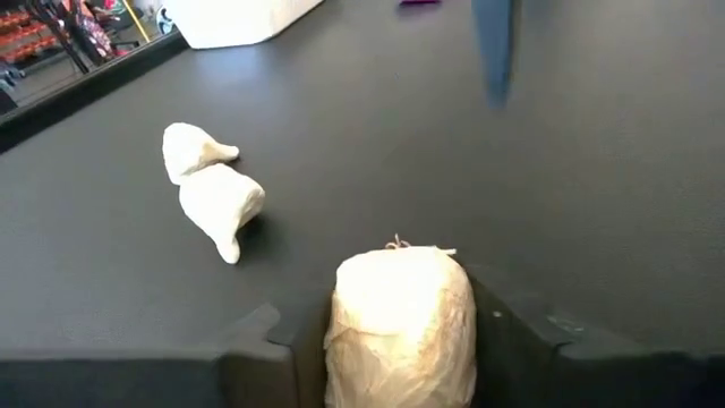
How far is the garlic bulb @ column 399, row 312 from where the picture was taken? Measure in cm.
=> Roughly 8.0 centimeters.
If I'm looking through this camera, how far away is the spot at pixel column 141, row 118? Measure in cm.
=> Maybe 30.3 centimeters.
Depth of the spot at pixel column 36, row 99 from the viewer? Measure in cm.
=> Roughly 34.0 centimeters.
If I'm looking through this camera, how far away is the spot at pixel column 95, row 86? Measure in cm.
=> Maybe 37.1 centimeters.
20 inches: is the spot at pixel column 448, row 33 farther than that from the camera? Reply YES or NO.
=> NO.
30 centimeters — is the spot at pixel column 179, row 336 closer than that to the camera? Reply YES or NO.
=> YES.
